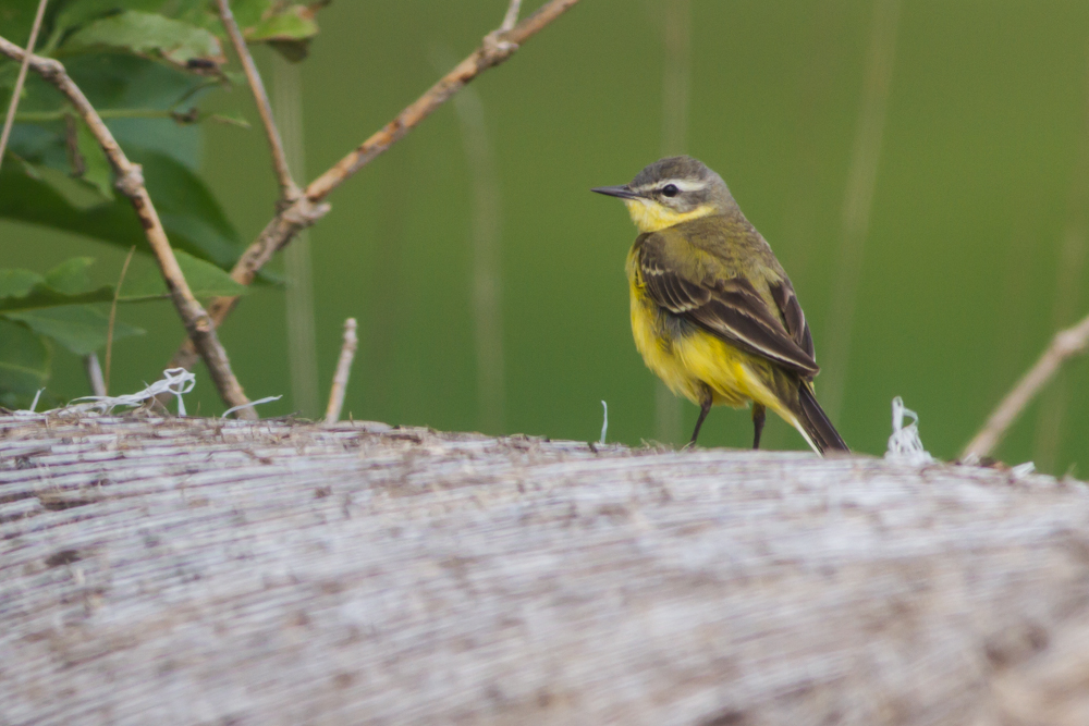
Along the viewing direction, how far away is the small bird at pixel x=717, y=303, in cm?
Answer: 66.5 cm
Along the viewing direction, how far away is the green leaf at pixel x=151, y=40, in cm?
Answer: 57.3 cm
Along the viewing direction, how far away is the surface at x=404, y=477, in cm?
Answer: 44.8 cm
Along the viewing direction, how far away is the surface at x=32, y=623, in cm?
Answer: 44.0 cm
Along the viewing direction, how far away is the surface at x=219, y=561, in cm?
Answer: 43.6 cm
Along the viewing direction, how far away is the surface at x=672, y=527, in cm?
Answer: 42.3 cm
